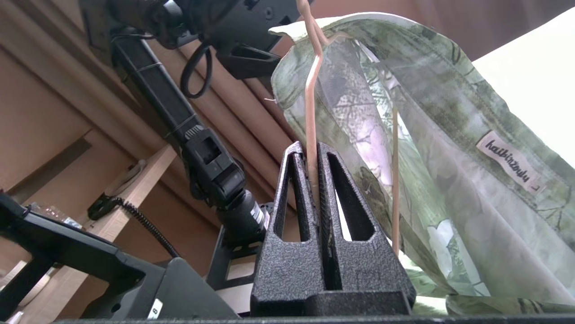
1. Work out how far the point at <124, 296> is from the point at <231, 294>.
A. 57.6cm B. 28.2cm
B.
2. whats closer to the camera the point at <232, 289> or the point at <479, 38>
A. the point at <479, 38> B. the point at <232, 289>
B.
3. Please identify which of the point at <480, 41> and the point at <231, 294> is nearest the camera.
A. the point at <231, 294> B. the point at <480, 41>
A.
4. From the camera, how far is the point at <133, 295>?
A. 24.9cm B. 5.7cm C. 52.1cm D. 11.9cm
A.
